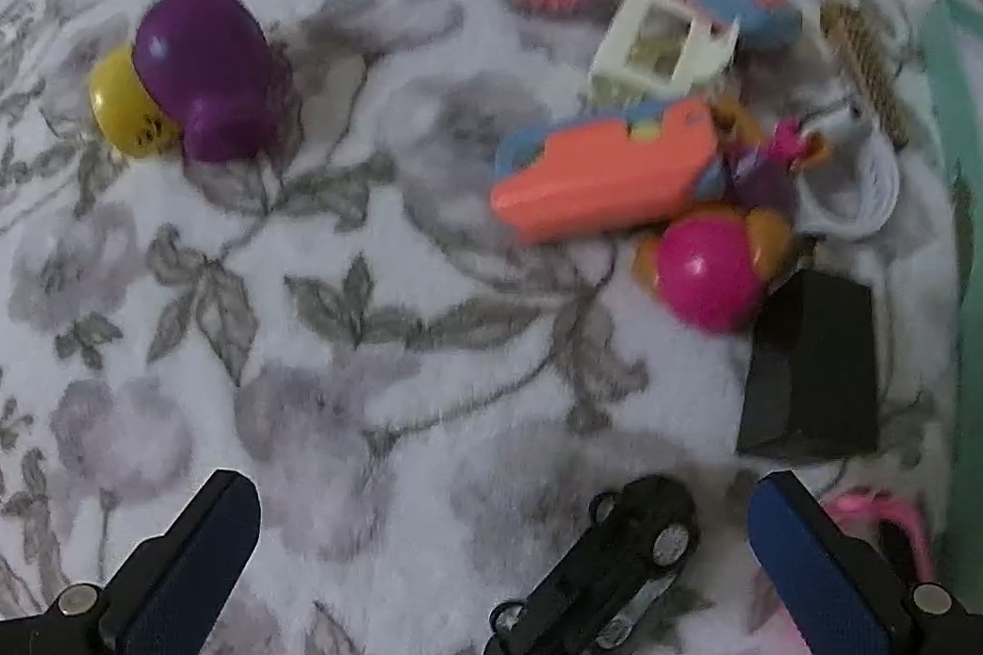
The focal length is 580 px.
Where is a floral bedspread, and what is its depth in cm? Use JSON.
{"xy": [24, 336], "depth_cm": 18.1}
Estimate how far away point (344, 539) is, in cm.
16.3
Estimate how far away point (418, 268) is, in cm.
18.9
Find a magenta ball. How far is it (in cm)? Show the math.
Position in the image: (710, 286)
Edges: (707, 218), (713, 332)
Apparent size = √((713 − 707)² + (332 − 218)²) = 114 px
Real size ≈ 3.3 cm
Distance = focal length × real size / apparent size = 580 × 3.3 / 114 = 16.8 cm
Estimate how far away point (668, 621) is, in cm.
15.4
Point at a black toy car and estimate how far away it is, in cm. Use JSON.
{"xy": [552, 646], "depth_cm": 12.7}
